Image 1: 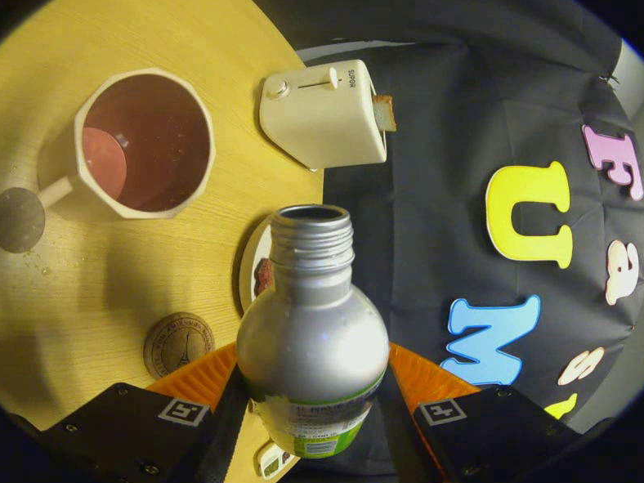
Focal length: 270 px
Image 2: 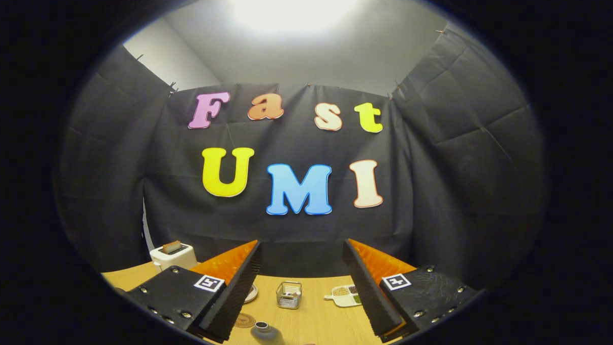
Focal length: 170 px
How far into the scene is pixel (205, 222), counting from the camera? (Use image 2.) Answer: Roughly 73.0 cm.
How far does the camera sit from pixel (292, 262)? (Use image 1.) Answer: The camera is 8.8 cm from pixel (292, 262).
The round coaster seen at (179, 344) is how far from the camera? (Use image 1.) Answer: Estimated at 21.5 cm.
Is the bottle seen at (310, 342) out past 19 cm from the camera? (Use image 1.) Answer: no
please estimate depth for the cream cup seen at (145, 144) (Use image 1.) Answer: 14.4 cm or so.
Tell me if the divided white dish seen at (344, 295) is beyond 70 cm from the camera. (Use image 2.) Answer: no
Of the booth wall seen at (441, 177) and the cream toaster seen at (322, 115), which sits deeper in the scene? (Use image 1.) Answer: My answer is the booth wall.
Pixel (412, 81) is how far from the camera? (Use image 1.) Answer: That's 65.5 cm.
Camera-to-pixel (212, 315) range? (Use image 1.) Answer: I'd say 26.8 cm.
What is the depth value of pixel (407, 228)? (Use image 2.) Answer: Pixel (407, 228) sits about 71.3 cm away.
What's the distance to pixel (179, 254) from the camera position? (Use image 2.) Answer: Roughly 42.0 cm from the viewpoint.
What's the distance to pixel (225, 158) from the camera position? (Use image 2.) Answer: Its depth is about 83.0 cm.
